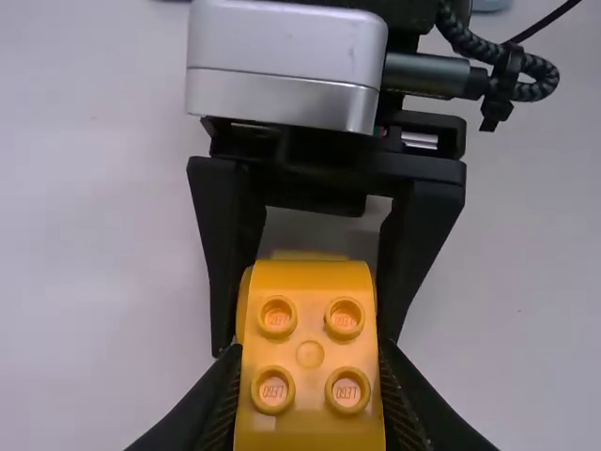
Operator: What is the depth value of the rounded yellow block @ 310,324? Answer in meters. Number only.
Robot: 0.092
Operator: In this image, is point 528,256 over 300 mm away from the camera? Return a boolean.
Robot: False
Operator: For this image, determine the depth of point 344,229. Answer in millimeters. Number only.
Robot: 205
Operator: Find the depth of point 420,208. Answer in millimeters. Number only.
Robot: 127
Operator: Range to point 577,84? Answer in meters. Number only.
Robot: 0.291
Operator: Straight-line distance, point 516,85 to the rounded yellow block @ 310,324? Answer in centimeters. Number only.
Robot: 7.8
